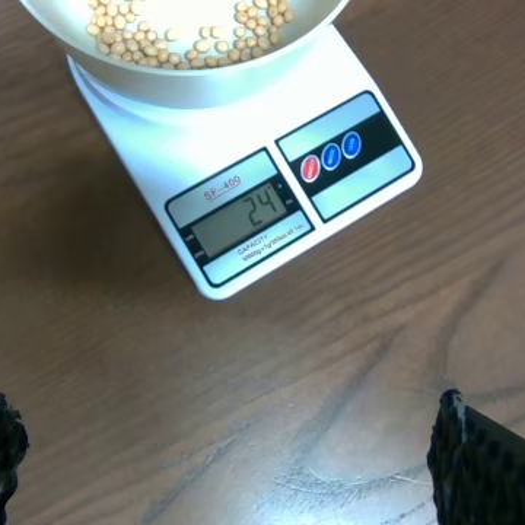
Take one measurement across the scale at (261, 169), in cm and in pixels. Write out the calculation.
Actual size ≈ 15.0 cm
Edge pixels: (137, 185), (354, 55)
Size in the image = √((354 - 137)² + (185 - 55)²) = 253 px
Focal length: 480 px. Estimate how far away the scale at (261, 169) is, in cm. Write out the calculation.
Distance = focal length × actual size / size in the image = 480 × 15.0 / 253 = 28.5 cm
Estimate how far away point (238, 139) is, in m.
0.268
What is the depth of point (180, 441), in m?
0.255
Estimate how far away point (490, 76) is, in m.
0.307
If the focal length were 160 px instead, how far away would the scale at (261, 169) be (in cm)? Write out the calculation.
Distance = focal length × actual size / size in the image = 160 × 15.0 / 253 = 9.5 cm
